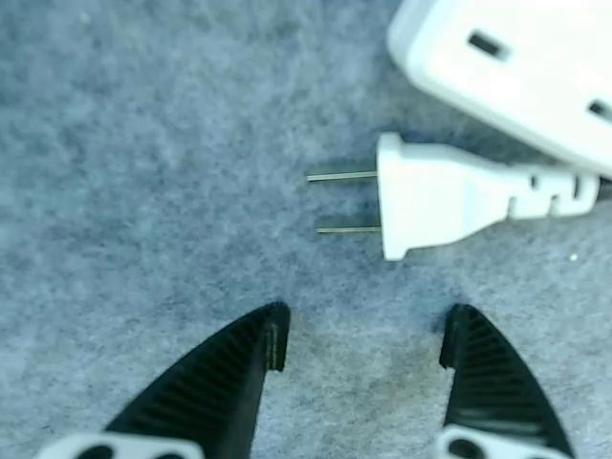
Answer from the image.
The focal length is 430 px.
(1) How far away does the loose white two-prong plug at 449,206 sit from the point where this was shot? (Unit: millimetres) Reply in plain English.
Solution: The loose white two-prong plug at 449,206 is at a depth of 89 millimeters.
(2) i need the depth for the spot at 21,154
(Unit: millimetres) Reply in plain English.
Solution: In this image, the depth of the spot at 21,154 is roughly 96 millimeters.
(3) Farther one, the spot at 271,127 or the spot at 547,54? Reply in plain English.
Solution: Depth comparison of the spot at 271,127 and the spot at 547,54: the farther is the spot at 271,127.
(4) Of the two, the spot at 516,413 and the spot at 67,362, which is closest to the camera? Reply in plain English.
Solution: In the comparison between the spot at 516,413 and the spot at 67,362, the closer to the camera is the spot at 516,413.
